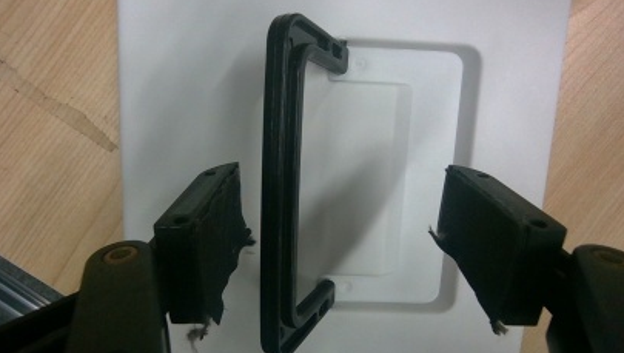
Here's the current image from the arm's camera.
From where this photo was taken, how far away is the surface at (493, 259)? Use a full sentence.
From where the picture was taken, the surface at (493, 259) is about 7.8 centimetres away.
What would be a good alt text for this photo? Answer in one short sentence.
A black handle lies between two worn gripper fingers over a white panel on a wood-grain surface.
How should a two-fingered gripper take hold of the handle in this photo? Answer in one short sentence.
Close the fingers on either side of its long straight bar.
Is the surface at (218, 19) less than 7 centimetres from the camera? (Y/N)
N
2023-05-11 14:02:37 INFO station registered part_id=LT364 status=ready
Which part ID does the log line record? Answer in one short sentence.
The part ID recorded is LT364.
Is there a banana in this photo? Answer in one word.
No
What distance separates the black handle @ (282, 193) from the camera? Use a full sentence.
The distance from the camera to the black handle @ (282, 193) is 9.6 centimetres.
